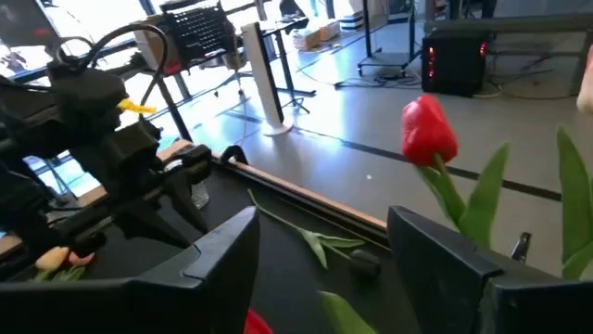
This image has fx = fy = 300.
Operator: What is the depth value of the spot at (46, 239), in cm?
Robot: 59.7 cm
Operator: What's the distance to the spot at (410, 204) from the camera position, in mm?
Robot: 1711 mm
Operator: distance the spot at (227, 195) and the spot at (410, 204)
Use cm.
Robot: 132.0 cm
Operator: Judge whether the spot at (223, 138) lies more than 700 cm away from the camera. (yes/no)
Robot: No
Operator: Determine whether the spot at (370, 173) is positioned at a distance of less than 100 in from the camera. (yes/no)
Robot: Yes
